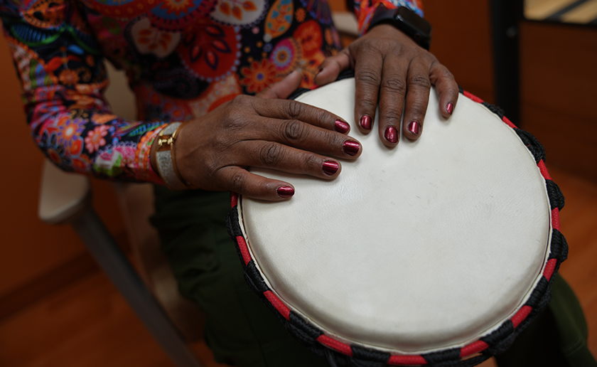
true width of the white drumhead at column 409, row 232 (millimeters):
246
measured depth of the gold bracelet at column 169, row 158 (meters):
0.479
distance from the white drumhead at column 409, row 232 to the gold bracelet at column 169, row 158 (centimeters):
26.4
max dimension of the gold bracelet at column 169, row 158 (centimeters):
6.8
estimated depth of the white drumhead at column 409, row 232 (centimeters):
36.9
